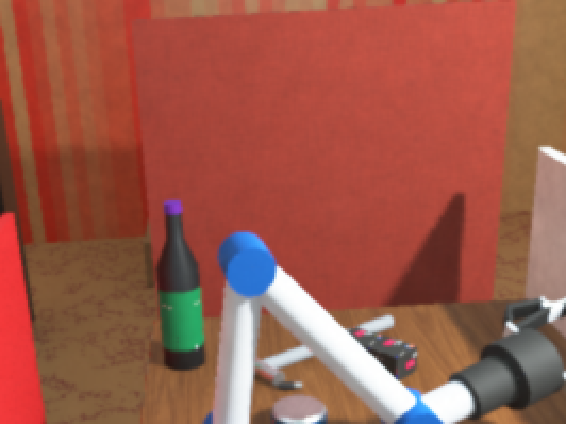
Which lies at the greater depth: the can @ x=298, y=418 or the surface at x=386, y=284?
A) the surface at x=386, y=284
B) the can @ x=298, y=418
A

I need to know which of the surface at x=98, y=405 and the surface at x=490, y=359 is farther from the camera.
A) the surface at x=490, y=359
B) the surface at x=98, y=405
B

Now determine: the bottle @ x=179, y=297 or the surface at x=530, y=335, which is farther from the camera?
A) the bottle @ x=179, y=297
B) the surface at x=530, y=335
A

